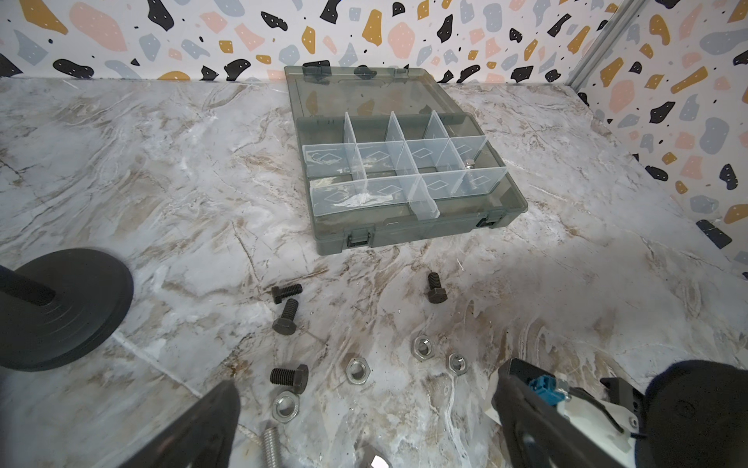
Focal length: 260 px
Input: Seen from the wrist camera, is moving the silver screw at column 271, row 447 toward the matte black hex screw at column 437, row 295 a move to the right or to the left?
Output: right
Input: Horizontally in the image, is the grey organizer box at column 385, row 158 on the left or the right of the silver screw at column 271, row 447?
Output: right
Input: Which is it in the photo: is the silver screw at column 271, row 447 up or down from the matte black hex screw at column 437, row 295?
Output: down
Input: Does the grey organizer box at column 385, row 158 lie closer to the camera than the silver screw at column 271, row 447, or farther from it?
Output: farther
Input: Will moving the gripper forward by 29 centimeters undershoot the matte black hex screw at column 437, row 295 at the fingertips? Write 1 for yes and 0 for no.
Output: 0
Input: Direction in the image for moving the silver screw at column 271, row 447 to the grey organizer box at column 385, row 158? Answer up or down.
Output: up
